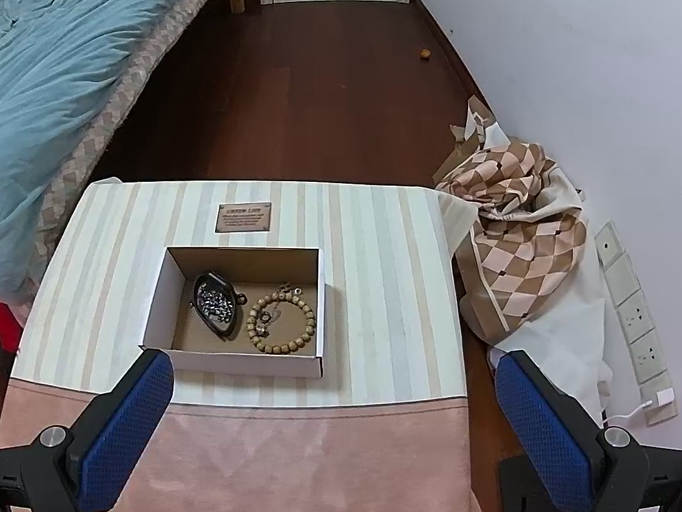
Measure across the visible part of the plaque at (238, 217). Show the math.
Physical span: about 7.4 cm
Endpoints: (217, 218), (270, 216)
Apparent span = sqrt((270 - 217)^2 + (218 - 216)^2) = 53 px
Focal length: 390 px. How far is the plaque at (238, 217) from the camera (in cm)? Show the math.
Distance from the camera = focal length * physical span / apparent span = 390 * 7.4 / 53 = 54.5 cm
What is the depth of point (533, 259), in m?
0.756
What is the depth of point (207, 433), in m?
0.355
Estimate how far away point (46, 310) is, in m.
0.426
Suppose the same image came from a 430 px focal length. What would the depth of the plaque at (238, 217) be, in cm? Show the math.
Distance from the camera = focal length * physical span / apparent span = 430 * 7.4 / 53 = 60.0 cm
